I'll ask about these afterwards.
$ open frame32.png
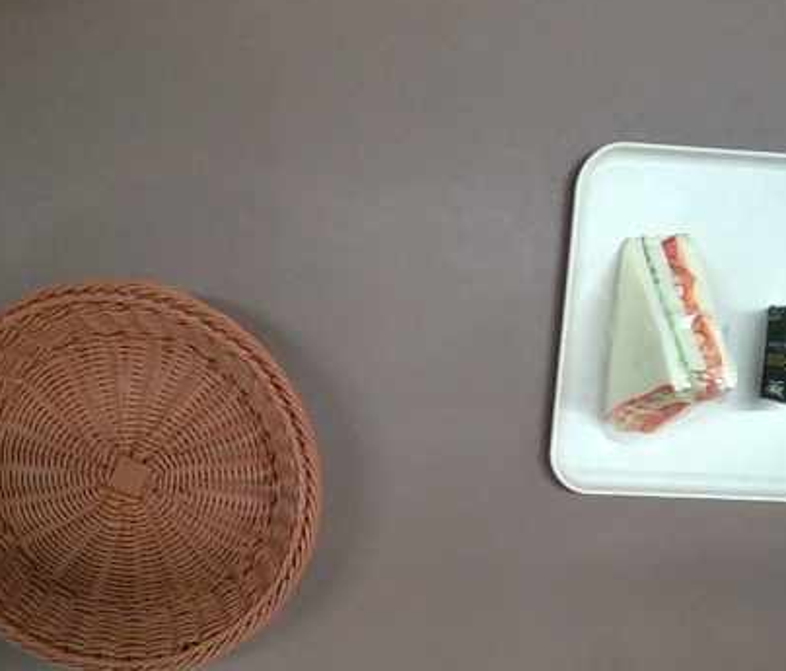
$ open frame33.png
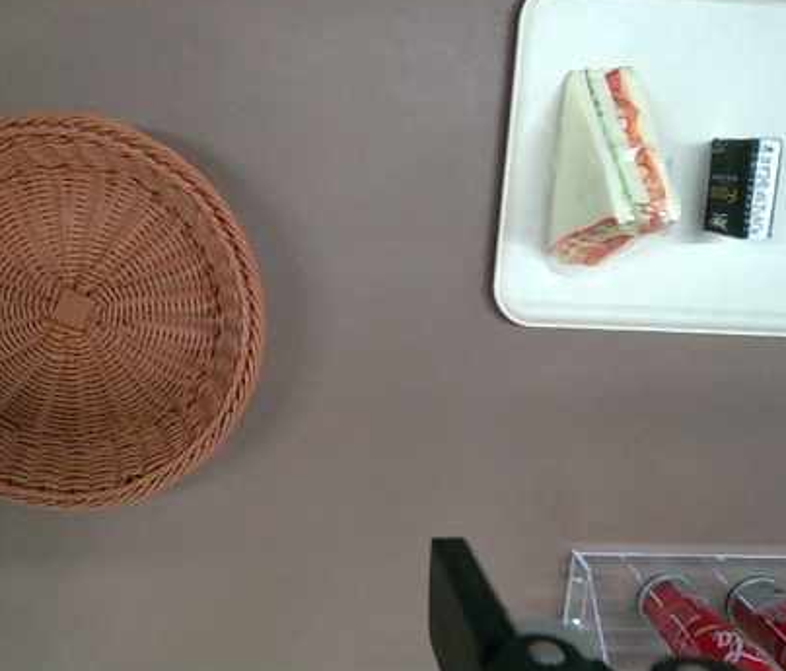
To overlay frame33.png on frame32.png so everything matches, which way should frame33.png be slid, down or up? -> down
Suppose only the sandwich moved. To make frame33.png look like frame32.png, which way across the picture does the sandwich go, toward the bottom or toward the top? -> toward the bottom
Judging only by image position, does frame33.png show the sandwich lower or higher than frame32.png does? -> higher
